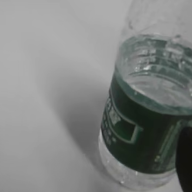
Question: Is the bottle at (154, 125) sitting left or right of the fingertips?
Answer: right

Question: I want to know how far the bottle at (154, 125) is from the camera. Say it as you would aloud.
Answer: thirteen centimetres

